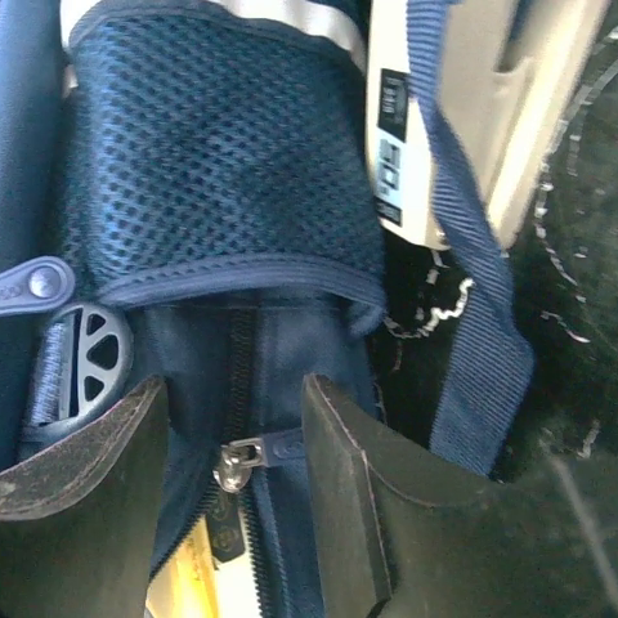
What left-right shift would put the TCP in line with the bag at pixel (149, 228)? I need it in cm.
1.5 left
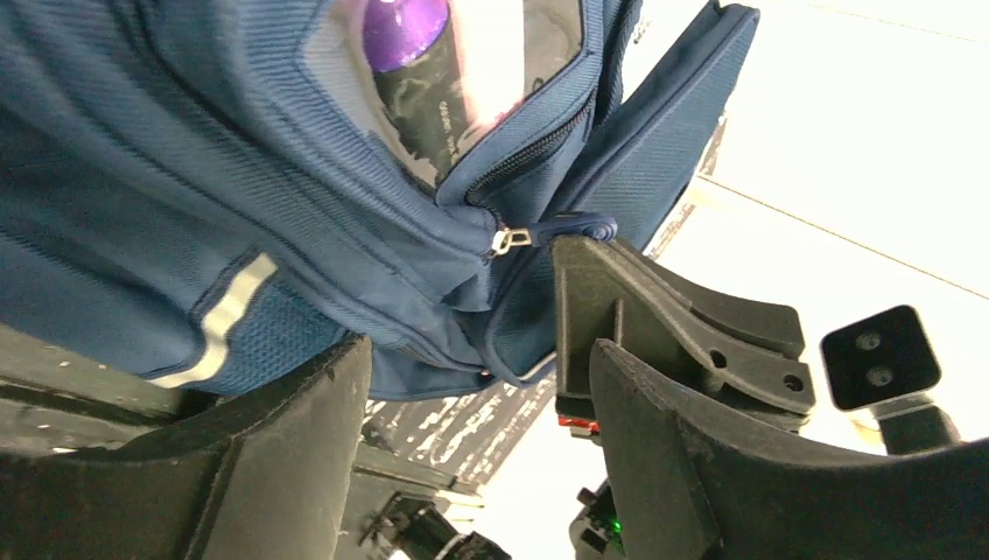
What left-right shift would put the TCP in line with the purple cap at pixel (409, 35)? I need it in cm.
1.6 left
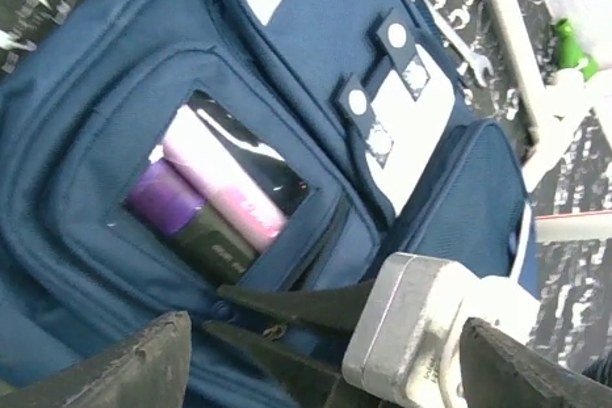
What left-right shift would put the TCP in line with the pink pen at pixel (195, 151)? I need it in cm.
6.0 left
